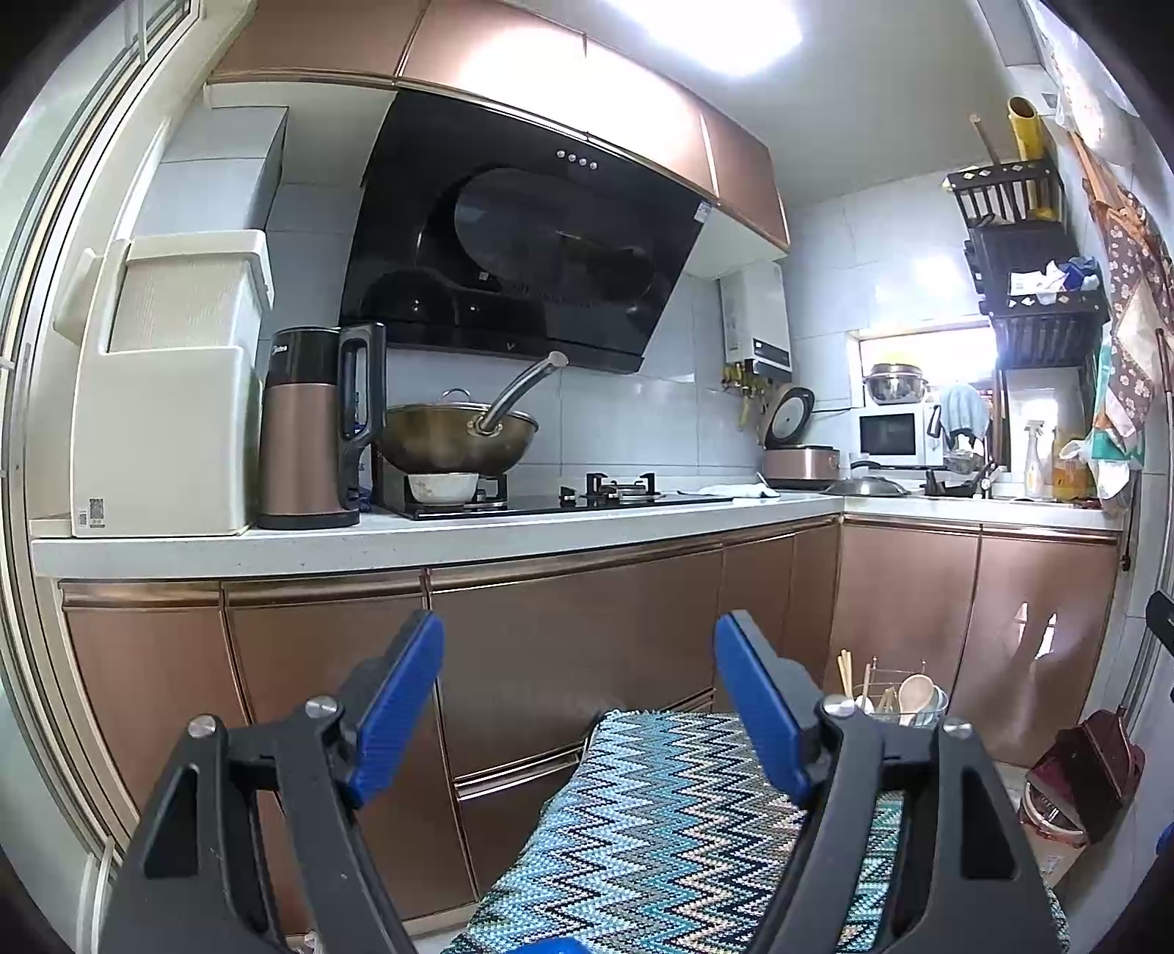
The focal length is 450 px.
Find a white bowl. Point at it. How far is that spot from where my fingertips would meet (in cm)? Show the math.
Where the fingertips would meet: at (580, 611), depth ≈ 13.1 cm
White bowl: at (430, 488), depth ≈ 64.8 cm
Ahead = object depth − fingertip depth = 64.8 − 13.1 = 51.7 cm
Right of the fingertips ≈ -22.5 cm
Down from the fingertips ≈ -4.3 cm
Total distance = √(ahead² + right² + down²) = √(51.7² + (-22.5)² + (-4.3)²) = 56.5 cm
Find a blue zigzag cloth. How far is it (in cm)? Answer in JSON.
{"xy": [666, 842], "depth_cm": 39.0}
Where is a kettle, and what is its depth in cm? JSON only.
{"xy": [315, 439], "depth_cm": 49.1}
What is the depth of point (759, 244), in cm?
128.1
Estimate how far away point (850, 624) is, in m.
1.146
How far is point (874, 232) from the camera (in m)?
1.420
